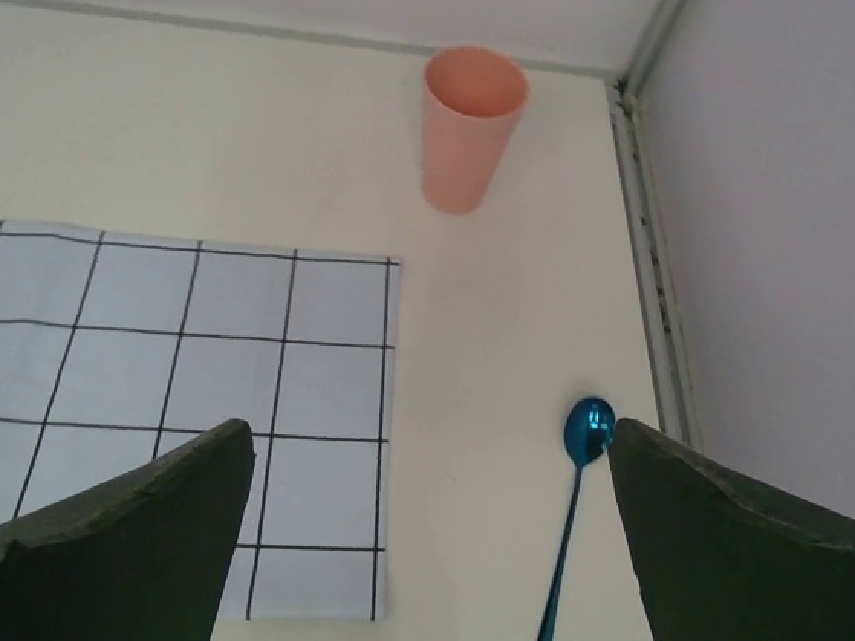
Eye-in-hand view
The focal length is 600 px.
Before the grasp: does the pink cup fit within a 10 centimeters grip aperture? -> yep
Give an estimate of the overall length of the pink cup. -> 13.7 centimeters
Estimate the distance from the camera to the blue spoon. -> 46.9 centimeters
